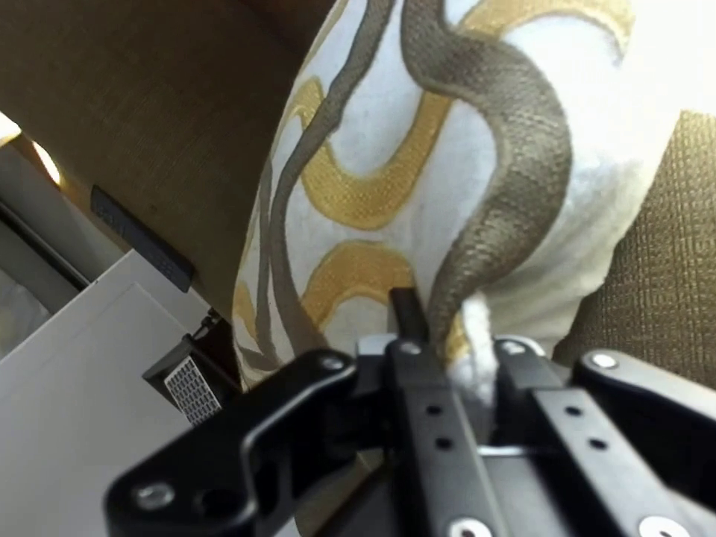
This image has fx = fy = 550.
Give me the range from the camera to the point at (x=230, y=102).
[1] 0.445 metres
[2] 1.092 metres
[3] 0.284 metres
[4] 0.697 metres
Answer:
4
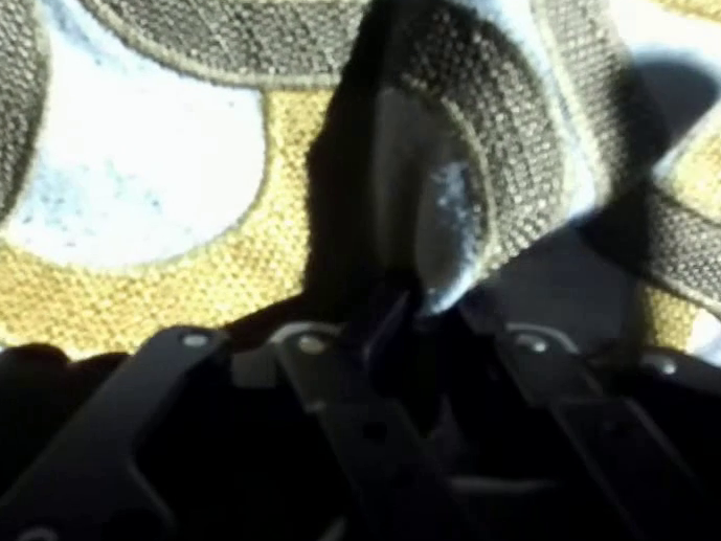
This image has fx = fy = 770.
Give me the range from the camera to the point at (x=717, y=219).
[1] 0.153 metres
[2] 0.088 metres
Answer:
1
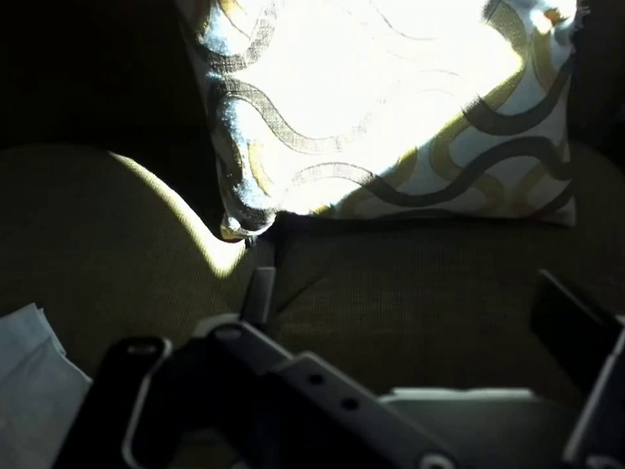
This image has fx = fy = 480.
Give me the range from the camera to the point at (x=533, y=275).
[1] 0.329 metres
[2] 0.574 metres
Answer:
2
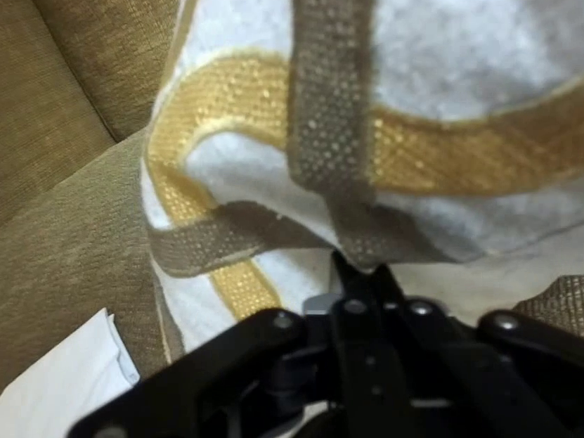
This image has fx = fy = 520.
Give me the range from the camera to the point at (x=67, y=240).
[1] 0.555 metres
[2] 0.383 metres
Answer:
1
